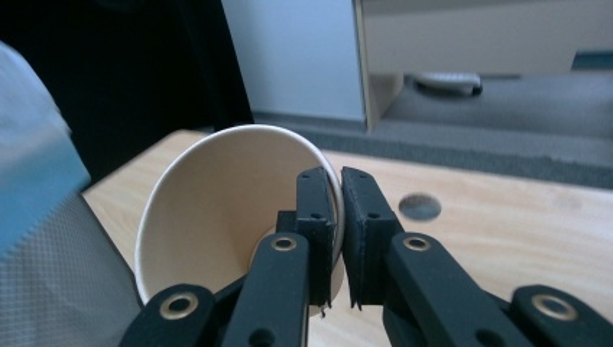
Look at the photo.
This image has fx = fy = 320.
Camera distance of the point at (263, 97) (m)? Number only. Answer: 1.915
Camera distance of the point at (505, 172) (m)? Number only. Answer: 1.257
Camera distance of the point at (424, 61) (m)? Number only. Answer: 1.346
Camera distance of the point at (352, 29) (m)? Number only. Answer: 1.397
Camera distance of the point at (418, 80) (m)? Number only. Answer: 1.928
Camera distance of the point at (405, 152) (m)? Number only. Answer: 1.490
